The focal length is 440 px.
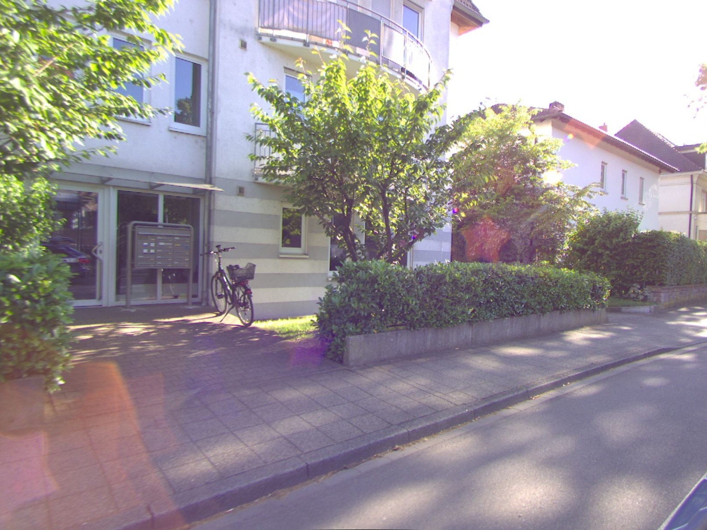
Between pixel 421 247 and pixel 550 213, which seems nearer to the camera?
pixel 421 247

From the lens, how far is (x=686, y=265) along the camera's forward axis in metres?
13.7

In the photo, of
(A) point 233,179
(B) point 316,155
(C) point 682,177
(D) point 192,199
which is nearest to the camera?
(B) point 316,155

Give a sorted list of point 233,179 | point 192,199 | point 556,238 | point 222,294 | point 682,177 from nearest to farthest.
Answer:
point 222,294, point 233,179, point 192,199, point 556,238, point 682,177

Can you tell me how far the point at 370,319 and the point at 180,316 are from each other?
356 cm

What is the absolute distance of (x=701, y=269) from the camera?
14.9 meters

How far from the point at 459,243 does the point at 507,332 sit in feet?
39.6

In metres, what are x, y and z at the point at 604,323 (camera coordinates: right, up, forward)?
(5.60, -1.26, 9.66)

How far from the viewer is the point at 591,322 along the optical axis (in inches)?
371

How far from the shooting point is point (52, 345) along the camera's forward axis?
5.41 m

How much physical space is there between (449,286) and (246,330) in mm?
3088

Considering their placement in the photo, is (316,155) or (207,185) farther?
(207,185)

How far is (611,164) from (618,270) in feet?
35.3

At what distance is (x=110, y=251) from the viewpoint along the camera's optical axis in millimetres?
9200

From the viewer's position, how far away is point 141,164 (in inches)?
321

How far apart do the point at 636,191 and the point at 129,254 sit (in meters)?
25.9

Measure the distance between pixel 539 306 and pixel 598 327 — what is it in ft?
6.32

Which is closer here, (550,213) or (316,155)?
(316,155)

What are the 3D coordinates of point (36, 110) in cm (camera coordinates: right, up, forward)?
(-268, 126, 378)

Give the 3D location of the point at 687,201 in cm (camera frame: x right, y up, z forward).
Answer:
(2534, 464, 3252)

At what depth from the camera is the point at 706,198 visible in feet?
109

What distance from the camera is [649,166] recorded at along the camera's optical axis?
82.4ft

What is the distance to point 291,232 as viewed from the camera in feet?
39.1
